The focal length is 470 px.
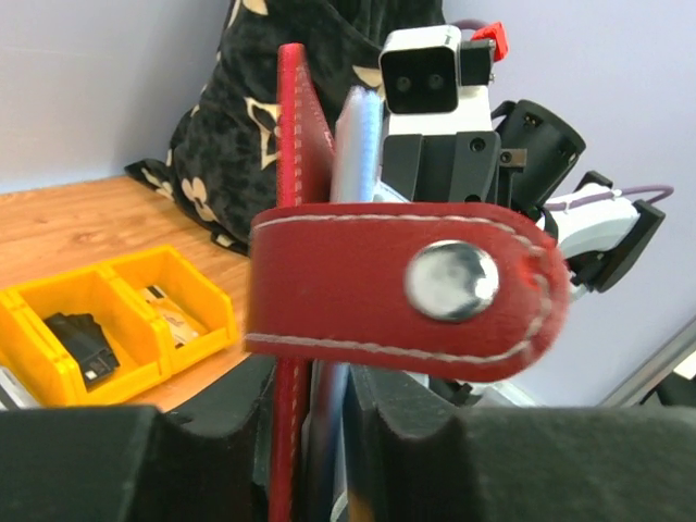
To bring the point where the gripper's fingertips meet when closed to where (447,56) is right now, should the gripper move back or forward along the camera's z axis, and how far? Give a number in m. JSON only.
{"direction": "forward", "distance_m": 0.098}

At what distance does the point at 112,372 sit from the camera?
1.841ft

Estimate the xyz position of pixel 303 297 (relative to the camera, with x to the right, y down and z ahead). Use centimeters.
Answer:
(-0.6, 0.5, 6.4)

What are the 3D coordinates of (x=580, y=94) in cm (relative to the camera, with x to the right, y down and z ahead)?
(35.8, -25.8, 74.7)

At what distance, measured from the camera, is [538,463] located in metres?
0.033

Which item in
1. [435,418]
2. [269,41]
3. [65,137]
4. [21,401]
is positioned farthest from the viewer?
[65,137]

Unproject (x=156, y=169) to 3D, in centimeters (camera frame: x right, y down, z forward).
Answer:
(-40.5, -19.4, 96.7)

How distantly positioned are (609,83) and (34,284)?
33.23 inches

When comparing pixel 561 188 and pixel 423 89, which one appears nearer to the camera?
pixel 423 89

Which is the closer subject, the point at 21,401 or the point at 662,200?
the point at 21,401

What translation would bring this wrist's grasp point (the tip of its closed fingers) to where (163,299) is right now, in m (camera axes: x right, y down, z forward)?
(-0.275, 0.039, 0.557)

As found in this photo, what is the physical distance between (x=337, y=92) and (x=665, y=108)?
478 millimetres

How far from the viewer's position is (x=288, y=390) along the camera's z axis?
87mm

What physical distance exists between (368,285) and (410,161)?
20.3cm

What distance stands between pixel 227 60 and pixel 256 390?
812 mm

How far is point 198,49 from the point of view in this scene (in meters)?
0.951

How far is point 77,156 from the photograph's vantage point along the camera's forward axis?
0.851m

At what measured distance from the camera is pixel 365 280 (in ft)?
0.200

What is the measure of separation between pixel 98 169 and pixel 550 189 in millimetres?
869

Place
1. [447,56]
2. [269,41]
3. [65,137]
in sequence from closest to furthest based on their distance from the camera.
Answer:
[447,56] < [269,41] < [65,137]

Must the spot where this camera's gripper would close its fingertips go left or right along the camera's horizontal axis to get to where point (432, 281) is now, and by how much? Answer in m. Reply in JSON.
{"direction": "right", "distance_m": 0.020}

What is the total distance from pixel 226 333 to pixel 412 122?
0.481 m

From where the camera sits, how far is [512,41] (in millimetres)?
768

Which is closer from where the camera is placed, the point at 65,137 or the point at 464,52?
the point at 464,52

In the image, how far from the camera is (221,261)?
33.88 inches

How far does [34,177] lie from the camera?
80.0 cm

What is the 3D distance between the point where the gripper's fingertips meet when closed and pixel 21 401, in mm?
493
